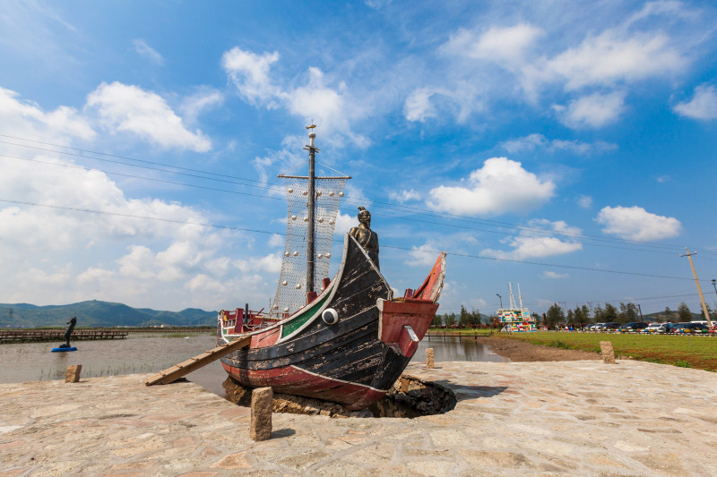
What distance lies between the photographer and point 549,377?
928 centimetres

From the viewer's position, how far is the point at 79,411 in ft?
19.4

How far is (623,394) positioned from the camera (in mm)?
6969

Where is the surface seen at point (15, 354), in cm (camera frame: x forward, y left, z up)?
(2616, 2827, -961)

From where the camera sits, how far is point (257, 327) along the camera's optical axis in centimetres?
1020

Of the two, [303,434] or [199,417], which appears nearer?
[303,434]

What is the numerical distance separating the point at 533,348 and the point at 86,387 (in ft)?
90.6

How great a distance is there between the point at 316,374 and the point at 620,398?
20.6 ft

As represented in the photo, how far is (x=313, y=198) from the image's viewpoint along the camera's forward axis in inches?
481

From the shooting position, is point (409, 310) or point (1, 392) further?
point (1, 392)

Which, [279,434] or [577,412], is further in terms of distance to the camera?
[577,412]

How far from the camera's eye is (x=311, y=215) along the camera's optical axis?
12.2 meters

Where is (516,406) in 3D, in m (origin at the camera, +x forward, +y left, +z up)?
(6.03, -3.01, -3.20)

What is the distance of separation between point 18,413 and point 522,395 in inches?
392

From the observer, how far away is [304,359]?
6492mm

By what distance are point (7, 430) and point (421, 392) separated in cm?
837

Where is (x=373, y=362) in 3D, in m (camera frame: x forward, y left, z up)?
(6.00, -0.28, -2.34)

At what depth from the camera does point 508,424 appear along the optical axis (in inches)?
193

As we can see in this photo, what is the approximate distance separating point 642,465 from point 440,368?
8.41 meters

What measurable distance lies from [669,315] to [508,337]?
234 feet

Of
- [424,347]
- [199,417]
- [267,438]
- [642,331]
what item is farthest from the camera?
[642,331]

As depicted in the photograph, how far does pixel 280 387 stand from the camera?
7234 millimetres

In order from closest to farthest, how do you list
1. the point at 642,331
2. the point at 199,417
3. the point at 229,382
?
the point at 199,417 < the point at 229,382 < the point at 642,331
